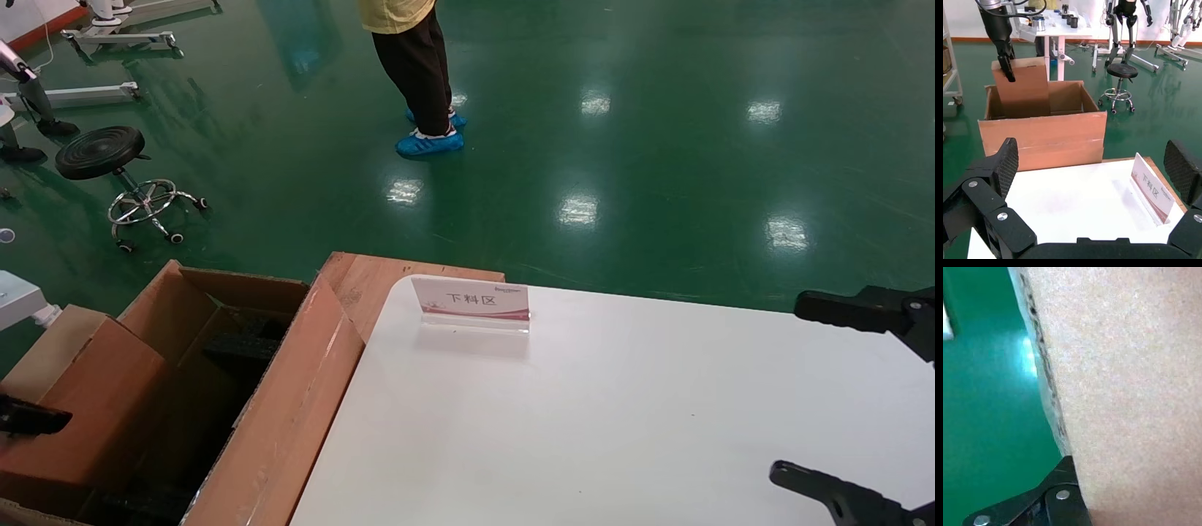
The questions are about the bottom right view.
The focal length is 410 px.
Looking through the camera, the small cardboard box at (x=1166, y=387) is about 10 cm away.
Looking through the camera, pixel (x=1132, y=480) is about 11 cm away.
Looking through the camera, pixel (x=1162, y=445) is about 11 cm away.
Looking through the camera, pixel (x=1168, y=422) is about 10 cm away.
Looking through the camera, pixel (x=1189, y=471) is about 11 cm away.
Looking through the camera, pixel (x=1177, y=459) is about 11 cm away.
The Euclidean distance from the small cardboard box at (x=1166, y=387) to pixel (x=1132, y=480) measures 3 cm.
The distance between the lens and pixel (x=1092, y=501) is 12 cm.
